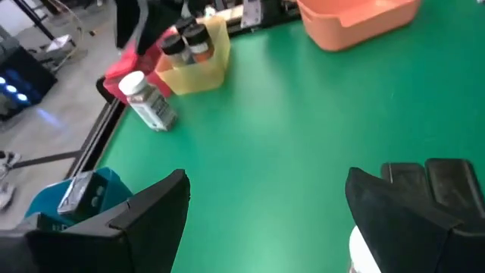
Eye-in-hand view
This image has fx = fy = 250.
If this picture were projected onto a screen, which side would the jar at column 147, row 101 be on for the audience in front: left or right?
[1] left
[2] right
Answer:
1
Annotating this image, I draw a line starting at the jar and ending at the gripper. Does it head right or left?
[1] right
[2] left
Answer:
1
